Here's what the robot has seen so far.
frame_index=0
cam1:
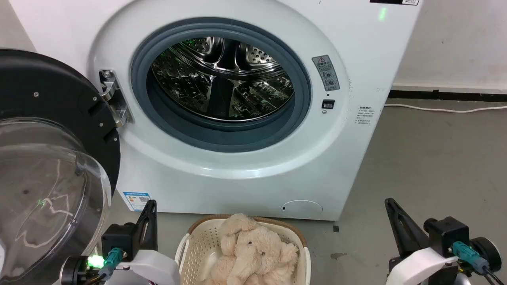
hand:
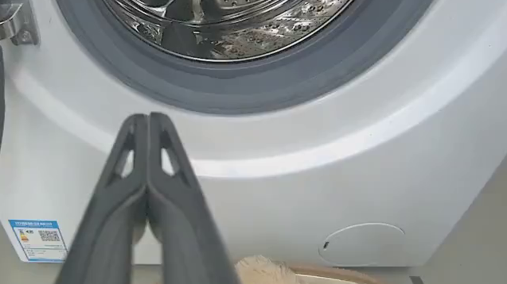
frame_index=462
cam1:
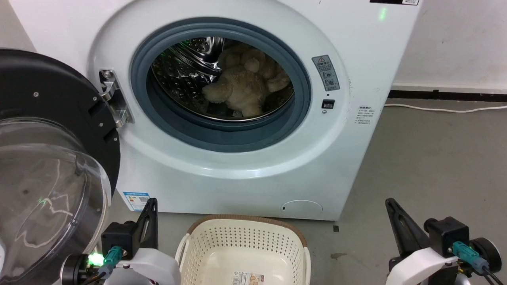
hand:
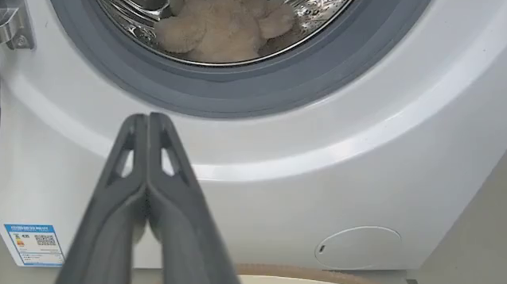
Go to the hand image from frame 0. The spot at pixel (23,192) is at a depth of 17.5in.
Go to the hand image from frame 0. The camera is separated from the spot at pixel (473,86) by 16.2in.
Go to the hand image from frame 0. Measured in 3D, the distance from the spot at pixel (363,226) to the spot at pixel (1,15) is 19.3in.
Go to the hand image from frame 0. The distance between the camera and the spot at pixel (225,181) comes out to 18.3in.
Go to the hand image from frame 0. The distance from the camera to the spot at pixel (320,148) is 18.4in.
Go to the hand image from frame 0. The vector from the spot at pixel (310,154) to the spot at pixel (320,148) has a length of 0.5in.
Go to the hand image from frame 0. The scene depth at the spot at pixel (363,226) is 22.0in.
